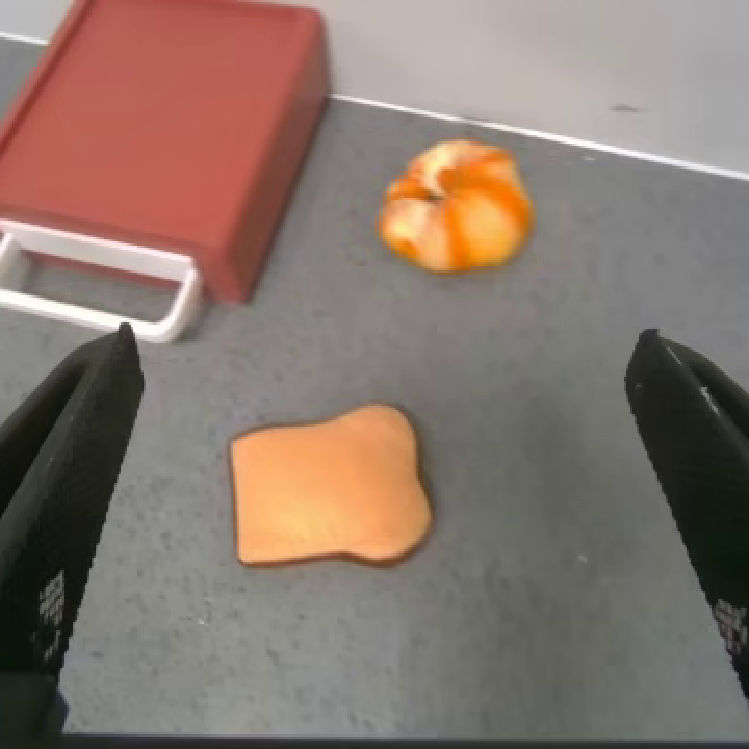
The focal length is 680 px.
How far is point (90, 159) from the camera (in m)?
0.457
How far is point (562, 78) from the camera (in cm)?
47.4
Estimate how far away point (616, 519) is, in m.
0.402
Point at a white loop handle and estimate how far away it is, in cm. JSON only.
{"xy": [144, 261], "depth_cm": 45.0}
